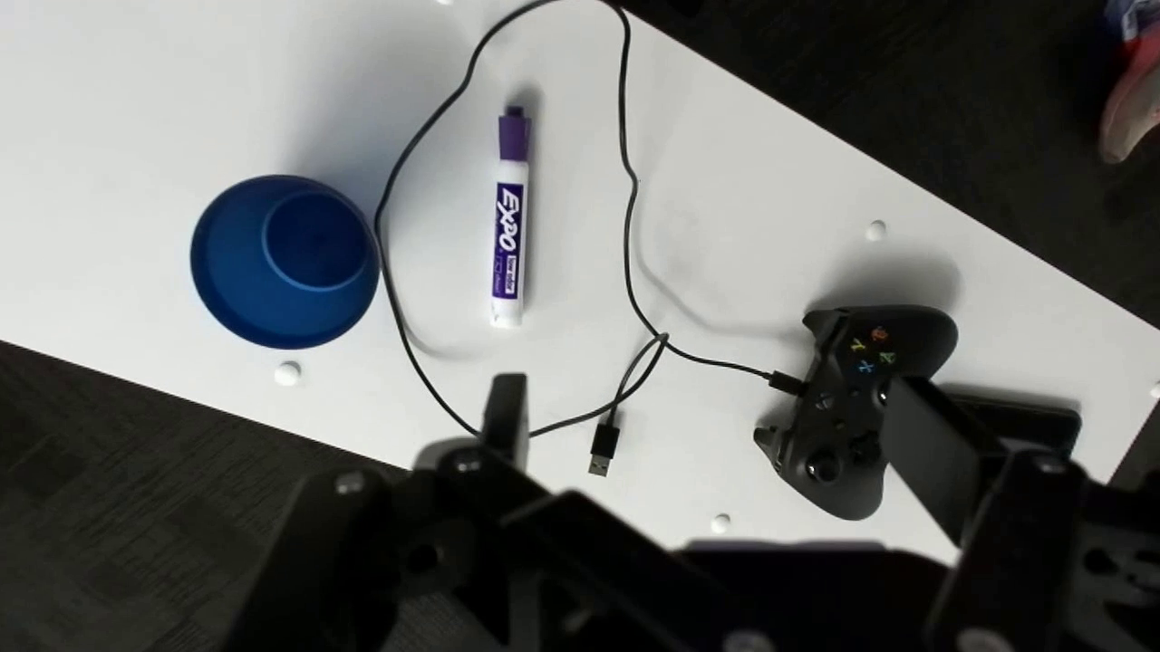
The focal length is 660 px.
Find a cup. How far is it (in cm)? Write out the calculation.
Position in the image: (232, 263)
Opposite edges: (262, 176), (304, 348)
Span in pixels = sqrt((304 - 262)^2 + (348 - 176)^2) = 177 px
True span ≈ 7.6 cm
Distance = focal length * true span / span in pixels = 660 * 7.6 / 177 = 28.3 cm
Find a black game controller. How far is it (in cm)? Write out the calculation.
Position in the image: (838, 421)
Opposite edges: (802, 495), (892, 305)
Span in pixels = sqrt((892 - 802)^2 + (495 - 305)^2) = 210 px
True span ≈ 13.6 cm
Distance = focal length * true span / span in pixels = 660 * 13.6 / 210 = 42.7 cm
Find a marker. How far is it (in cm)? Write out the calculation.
Position in the image: (511, 216)
Opposite edges: (505, 328), (515, 105)
Span in pixels = sqrt((515 - 505)^2 + (328 - 105)^2) = 223 px
True span ≈ 12.5 cm
Distance = focal length * true span / span in pixels = 660 * 12.5 / 223 = 37.0 cm
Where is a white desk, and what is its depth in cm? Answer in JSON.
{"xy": [744, 173], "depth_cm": 40.7}
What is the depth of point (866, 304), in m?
0.446
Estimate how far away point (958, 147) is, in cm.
111.2
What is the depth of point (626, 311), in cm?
41.2
